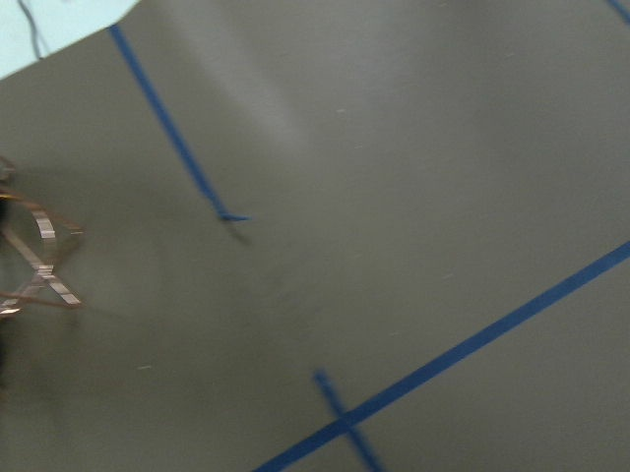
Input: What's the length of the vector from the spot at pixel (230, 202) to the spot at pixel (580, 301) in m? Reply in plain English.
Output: A string stretched from the spot at pixel (230, 202) to the spot at pixel (580, 301) would measure 0.280 meters.
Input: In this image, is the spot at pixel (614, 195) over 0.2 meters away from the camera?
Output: Yes.
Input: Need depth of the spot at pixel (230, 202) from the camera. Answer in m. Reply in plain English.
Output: From the viewpoint of this photo, the spot at pixel (230, 202) is 0.379 meters away.
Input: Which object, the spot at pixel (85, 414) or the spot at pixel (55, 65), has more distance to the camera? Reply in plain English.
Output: Ranking the spot at pixel (85, 414) and the spot at pixel (55, 65) by depth, the farther comes out as the spot at pixel (55, 65).
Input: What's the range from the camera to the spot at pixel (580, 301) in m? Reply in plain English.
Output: The image puts the spot at pixel (580, 301) at a depth of 0.337 meters.
